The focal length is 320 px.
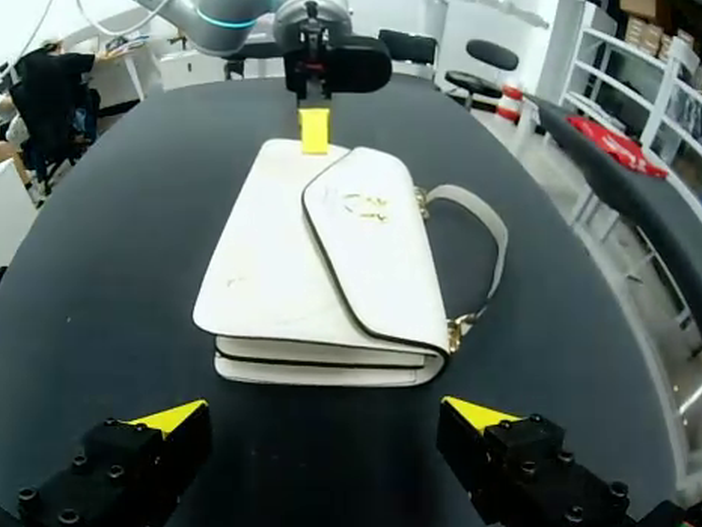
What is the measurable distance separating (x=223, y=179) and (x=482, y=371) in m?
0.306

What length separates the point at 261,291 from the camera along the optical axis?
0.153 meters

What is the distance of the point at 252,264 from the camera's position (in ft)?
0.539

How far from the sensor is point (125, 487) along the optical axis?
45 mm

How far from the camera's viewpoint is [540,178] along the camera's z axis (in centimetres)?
212.4

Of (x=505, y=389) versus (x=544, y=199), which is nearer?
(x=505, y=389)

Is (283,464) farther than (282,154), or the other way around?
(282,154)

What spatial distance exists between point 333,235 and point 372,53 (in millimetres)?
233

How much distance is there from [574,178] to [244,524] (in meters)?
3.157

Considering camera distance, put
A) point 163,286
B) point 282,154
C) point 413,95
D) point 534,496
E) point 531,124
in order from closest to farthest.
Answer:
point 534,496
point 163,286
point 282,154
point 413,95
point 531,124

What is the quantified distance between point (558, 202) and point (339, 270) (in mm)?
2342

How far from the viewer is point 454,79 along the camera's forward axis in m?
1.365

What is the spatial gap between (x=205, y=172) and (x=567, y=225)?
455mm

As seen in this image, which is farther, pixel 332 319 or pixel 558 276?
pixel 558 276

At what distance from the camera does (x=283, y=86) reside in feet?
1.878

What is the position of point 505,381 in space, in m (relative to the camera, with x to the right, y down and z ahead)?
(0.112, 0.081, 0.197)

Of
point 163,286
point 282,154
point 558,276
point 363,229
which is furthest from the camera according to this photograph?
point 558,276

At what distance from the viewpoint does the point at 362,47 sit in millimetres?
280

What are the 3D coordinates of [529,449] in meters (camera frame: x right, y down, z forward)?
(0.050, 0.049, 0.066)

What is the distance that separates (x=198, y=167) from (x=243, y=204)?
0.187 metres

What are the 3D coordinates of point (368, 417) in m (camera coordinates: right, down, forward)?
(0.011, 0.090, 0.172)

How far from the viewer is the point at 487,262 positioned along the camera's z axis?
0.277 meters

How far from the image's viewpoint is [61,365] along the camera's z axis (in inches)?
6.02
